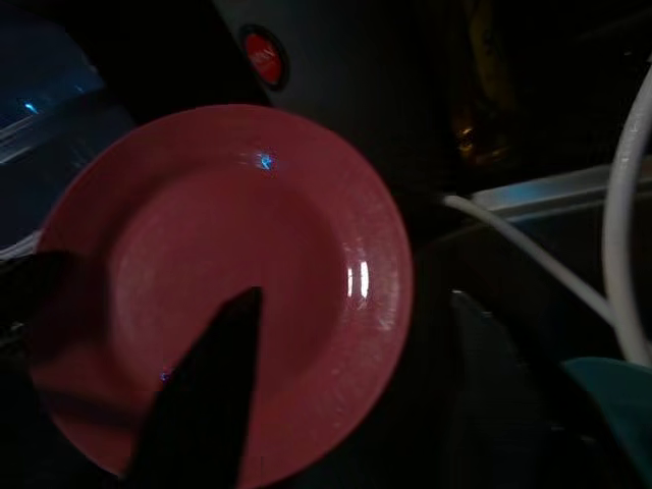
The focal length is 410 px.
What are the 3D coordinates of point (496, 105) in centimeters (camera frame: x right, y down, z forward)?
(14.5, -11.1, 34.5)

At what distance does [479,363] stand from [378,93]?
25.9 centimetres

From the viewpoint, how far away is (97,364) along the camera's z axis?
213 mm

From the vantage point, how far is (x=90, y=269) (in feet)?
0.753

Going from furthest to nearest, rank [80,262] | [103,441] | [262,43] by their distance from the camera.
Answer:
[262,43]
[80,262]
[103,441]

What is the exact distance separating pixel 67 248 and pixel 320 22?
0.697 feet

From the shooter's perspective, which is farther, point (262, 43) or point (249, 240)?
point (262, 43)

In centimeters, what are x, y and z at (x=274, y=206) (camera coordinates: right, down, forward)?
(-3.0, -1.8, 23.8)

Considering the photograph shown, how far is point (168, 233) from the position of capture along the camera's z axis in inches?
9.58

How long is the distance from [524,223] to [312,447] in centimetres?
23.8

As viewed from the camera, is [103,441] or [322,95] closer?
[103,441]

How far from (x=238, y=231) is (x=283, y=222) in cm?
2.7

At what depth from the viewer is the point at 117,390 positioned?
0.687 feet

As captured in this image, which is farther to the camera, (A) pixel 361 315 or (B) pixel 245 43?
(B) pixel 245 43

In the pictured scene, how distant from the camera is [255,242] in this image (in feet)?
0.773

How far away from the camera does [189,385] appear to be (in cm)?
7.6

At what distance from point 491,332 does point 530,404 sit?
0.016m

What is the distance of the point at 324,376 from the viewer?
0.712 feet

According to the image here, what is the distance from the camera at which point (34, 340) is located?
8.55 inches

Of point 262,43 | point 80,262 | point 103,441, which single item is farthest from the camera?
point 262,43

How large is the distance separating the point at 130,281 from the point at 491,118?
30.0cm

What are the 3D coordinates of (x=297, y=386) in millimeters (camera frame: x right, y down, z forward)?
(-15, 79, 215)

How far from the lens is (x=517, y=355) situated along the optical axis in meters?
0.078
